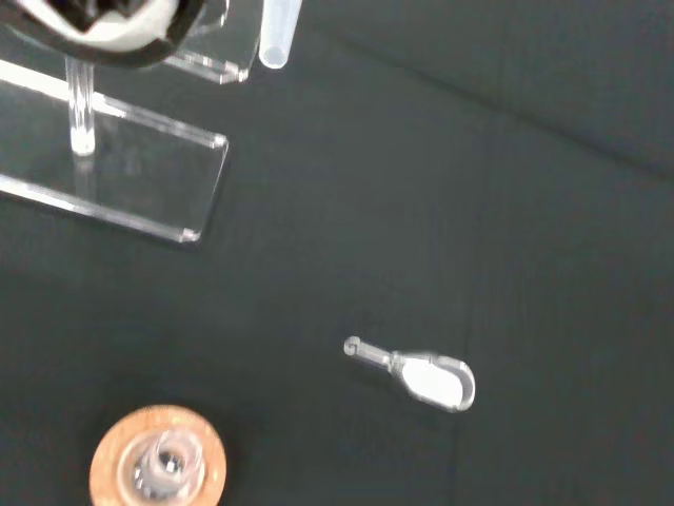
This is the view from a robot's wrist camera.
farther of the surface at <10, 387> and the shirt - Not in view
scoop position in the image - <421, 375>
d(the surface at <467, 388>, the surface at <57, 90>) - 15 inches
range the surface at <103, 141> to the surface at <236, 466> - 10 inches
